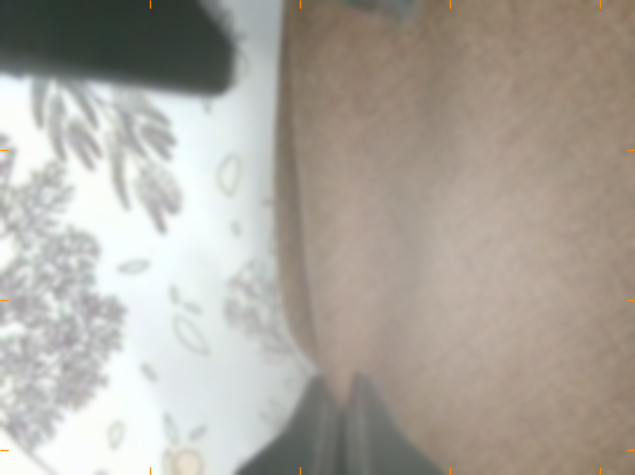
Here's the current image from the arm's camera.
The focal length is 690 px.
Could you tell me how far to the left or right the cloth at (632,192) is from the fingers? Right: 6.1 cm.
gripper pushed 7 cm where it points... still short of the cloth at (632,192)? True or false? False.
